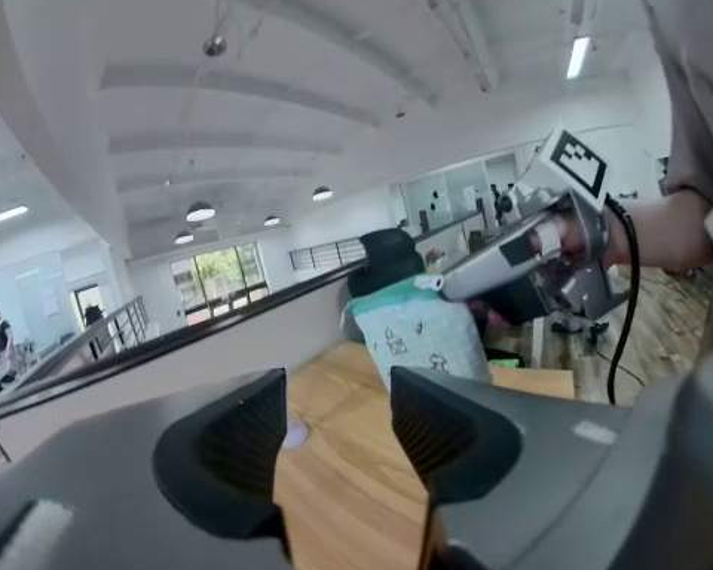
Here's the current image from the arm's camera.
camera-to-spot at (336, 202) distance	6.31 m
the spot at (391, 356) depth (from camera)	0.20 m
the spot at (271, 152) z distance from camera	4.65 m
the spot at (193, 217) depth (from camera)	3.32 m
